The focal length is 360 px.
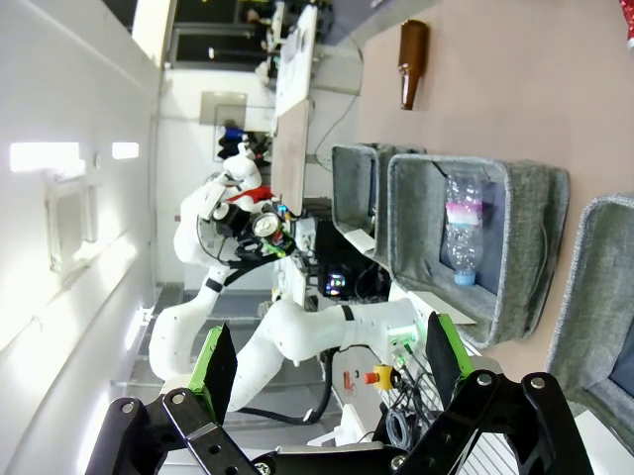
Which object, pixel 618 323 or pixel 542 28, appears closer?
pixel 618 323

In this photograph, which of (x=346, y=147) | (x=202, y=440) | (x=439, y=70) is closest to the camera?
(x=202, y=440)

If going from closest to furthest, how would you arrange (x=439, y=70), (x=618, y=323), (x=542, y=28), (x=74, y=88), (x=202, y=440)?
(x=202, y=440), (x=618, y=323), (x=542, y=28), (x=439, y=70), (x=74, y=88)

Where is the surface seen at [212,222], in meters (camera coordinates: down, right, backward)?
(-0.051, -0.236, -0.783)

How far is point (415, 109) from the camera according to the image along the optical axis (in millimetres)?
706

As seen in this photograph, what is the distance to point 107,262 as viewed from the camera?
3.24m

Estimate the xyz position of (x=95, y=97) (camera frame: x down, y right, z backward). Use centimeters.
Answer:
(-137.2, -206.7, -269.7)

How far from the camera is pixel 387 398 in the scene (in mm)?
1081

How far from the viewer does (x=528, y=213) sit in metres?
0.34

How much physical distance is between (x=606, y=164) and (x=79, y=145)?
3332mm

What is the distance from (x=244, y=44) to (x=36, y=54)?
4.01 meters

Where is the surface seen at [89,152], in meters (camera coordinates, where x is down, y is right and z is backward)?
(-0.836, -2.075, -2.737)

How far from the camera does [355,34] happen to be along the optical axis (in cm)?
295.7

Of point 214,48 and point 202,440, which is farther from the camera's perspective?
point 214,48

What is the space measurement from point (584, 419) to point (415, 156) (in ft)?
1.36

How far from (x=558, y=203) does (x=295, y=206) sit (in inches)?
63.94

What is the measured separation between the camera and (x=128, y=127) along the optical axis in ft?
12.39

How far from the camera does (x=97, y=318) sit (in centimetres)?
294.3

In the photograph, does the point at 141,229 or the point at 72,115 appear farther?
the point at 141,229

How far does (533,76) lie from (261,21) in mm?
5307

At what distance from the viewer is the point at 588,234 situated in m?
0.24

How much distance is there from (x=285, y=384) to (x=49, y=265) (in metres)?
3.07

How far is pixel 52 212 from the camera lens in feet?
6.97
